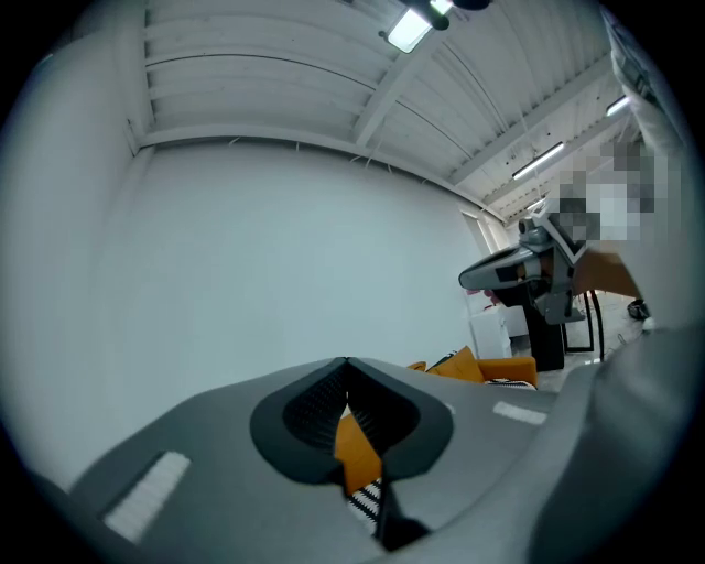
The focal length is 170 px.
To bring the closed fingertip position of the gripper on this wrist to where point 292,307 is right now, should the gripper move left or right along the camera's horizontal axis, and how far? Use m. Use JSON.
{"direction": "left", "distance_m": 0.315}

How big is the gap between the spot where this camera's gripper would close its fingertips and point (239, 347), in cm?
80.2

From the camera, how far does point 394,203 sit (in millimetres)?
1601

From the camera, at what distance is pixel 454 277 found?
1.695 meters

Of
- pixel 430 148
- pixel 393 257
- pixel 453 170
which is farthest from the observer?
pixel 453 170

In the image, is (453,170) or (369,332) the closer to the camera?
(369,332)

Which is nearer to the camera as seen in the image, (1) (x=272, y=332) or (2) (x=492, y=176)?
(1) (x=272, y=332)

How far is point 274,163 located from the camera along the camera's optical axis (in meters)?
1.079

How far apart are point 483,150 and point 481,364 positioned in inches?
115.28

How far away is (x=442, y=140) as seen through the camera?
1590mm

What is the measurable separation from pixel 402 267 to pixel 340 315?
68.6cm

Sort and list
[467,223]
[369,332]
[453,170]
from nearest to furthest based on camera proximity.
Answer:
1. [369,332]
2. [453,170]
3. [467,223]

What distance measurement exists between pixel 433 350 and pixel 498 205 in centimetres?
493.6

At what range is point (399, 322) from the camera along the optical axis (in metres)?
1.123

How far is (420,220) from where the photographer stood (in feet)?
5.643

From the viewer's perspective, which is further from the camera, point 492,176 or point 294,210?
point 492,176

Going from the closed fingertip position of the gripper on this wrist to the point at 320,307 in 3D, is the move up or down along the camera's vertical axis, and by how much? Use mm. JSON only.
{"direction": "down", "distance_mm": 104}

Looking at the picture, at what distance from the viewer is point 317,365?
3.72 inches

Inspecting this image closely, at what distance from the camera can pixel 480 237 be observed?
121.78 inches

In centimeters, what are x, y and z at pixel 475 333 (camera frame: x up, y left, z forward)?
(-57.8, -133.2, 149.4)

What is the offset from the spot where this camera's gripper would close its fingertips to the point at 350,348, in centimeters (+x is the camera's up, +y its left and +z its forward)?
(-34.2, 1.0, 79.6)

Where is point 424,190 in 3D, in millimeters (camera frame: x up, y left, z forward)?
(1289, -1055, 2103)

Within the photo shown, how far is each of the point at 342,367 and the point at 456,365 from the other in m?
1.329

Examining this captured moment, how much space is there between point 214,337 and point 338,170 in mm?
1586

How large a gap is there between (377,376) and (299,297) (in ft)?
2.762

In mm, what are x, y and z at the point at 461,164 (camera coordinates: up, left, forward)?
(1867, -1780, 2082)

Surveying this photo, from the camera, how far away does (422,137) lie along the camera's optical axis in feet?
5.017
